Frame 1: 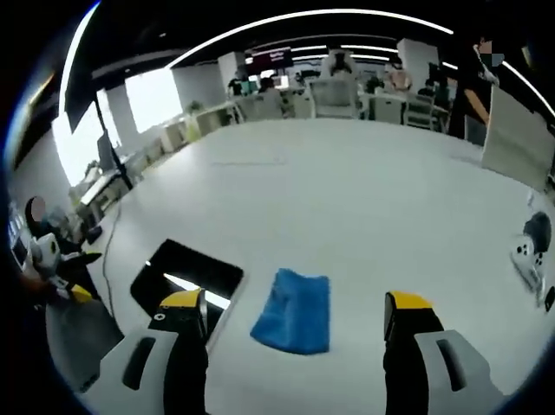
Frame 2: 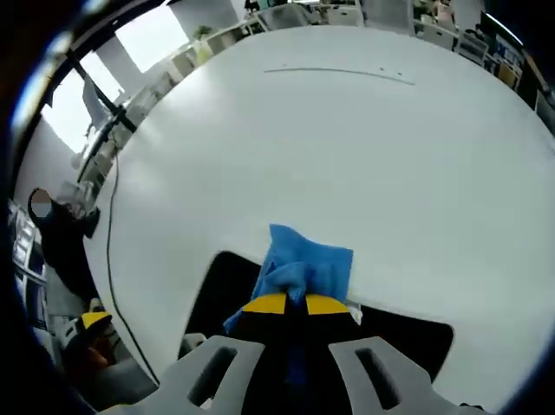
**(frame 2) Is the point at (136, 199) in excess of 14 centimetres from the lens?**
yes

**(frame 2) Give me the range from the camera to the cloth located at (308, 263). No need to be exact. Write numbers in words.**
eleven centimetres

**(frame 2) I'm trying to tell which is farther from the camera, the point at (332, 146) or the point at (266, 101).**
the point at (266, 101)

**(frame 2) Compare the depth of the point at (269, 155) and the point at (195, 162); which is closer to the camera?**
the point at (269, 155)

